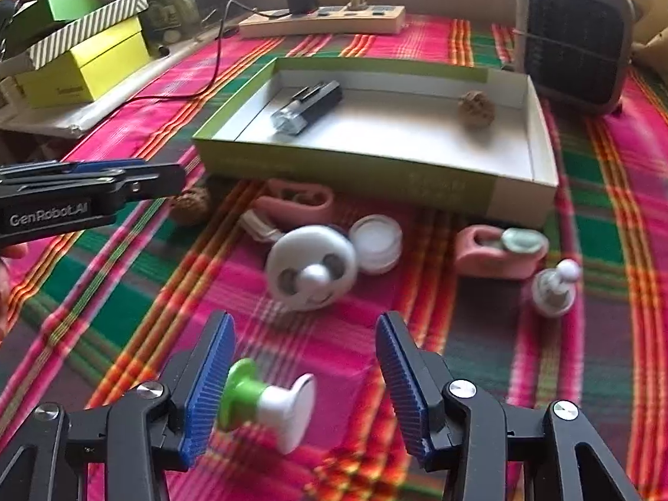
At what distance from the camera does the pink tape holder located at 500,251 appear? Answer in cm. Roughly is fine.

16 cm

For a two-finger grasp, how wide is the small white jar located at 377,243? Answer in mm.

26 mm

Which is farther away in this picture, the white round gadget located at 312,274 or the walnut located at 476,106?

The walnut

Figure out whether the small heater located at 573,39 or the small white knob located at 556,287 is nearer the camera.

The small white knob

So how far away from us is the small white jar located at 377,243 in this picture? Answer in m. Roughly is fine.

0.18 m

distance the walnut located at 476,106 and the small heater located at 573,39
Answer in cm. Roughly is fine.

13 cm

